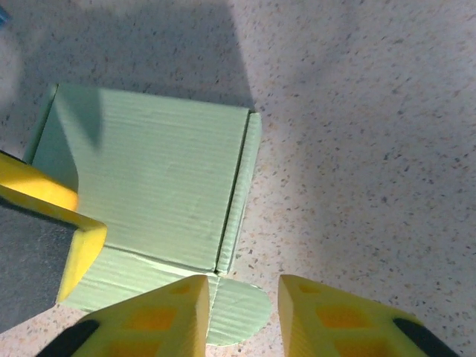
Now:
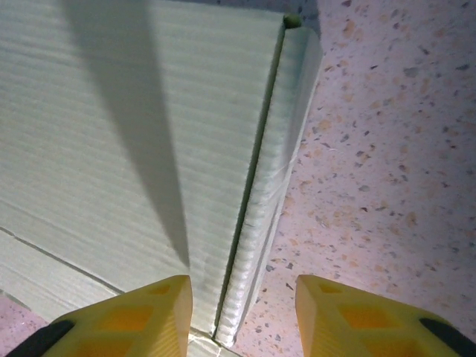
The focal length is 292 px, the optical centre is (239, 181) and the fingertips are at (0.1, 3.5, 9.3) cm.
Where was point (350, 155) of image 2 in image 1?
[278, 181]
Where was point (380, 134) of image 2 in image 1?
[291, 170]
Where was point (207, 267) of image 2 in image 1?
[212, 225]
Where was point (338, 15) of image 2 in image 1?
[266, 119]
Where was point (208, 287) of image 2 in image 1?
[212, 237]
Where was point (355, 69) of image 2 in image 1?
[276, 141]
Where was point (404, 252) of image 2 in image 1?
[312, 230]
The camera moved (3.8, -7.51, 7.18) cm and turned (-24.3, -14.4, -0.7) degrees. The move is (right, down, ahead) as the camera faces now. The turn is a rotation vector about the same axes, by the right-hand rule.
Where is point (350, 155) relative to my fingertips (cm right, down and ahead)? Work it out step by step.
Match in image 1: (278, 181)
Lens distortion: small
Without the rotation = (278, 181) rotated by (24.3, 14.4, 0.7) degrees = (367, 44)
Shift in y = 44 - 155 = -111 px
Pixels from centre = 44 - 181 = -137 px
Depth = (focal length · move down - pixels from centre · move ahead) / shift = (292 · (-7.51) - (-137) · 7.18) / (-111) = (-2192.92 - (-983.66)) / (-111) = -1209.26 / (-111) = 10.9 cm
Right of the camera = (x - centre x) · depth / focal length = (350 - 239) · 10.9 / 292 = 4.1 cm
Down from the camera = (y - centre y) · depth / focal length = (155 - 181) · 10.9 / 292 = -1.0 cm
Offset = (right, down, depth) - fingertips = (4.1, -1.0, 10.9) - (0.1, 3.5, 9.3) = (4.0, -4.5, 1.6) cm
Between the fingers? no
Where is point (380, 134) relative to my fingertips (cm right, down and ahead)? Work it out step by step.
Match in image 1: (291, 170)
Lens distortion: small
Without the rotation = (291, 170) rotated by (24.3, 14.4, 0.7) degrees = (386, 29)
Shift in y = 29 - 134 = -105 px
Pixels from centre = 29 - 181 = -152 px
Depth = (focal length · move down - pixels from centre · move ahead) / shift = (292 · (-7.51) - (-152) · 7.18) / (-105) = (-2192.92 - (-1091.36)) / (-105) = -1101.56 / (-105) = 10.5 cm
Right of the camera = (x - centre x) · depth / focal length = (380 - 239) · 10.5 / 292 = 5.1 cm
Down from the camera = (y - centre y) · depth / focal length = (134 - 181) · 10.5 / 292 = -1.7 cm
Offset = (right, down, depth) - fingertips = (5.1, -1.7, 10.5) - (0.1, 3.5, 9.3) = (5.0, -5.2, 1.2) cm
Between the fingers? no
